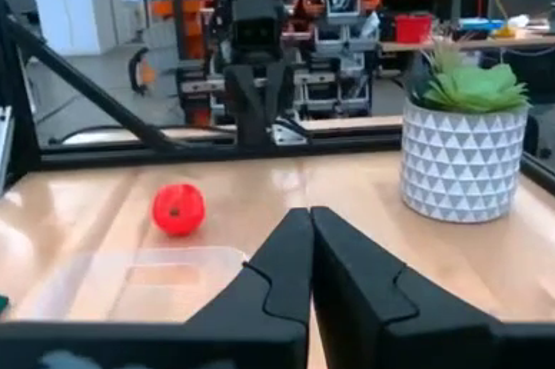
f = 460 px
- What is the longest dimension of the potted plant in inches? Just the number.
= 6.7
